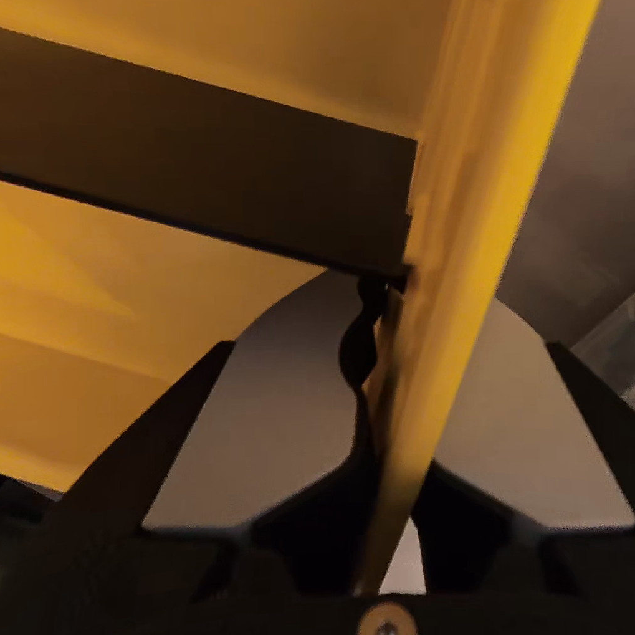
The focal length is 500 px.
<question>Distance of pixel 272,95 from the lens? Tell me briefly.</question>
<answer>141 millimetres or so.</answer>
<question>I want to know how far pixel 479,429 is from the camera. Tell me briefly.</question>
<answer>Estimated at 76 millimetres.</answer>
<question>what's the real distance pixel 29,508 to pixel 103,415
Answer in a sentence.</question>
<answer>My estimate is 353 millimetres.</answer>
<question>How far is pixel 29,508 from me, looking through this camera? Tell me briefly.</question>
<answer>Estimated at 493 millimetres.</answer>
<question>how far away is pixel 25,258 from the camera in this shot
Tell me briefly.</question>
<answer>Close to 197 millimetres.</answer>
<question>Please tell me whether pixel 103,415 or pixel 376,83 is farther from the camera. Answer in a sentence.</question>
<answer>Pixel 103,415 is more distant.</answer>
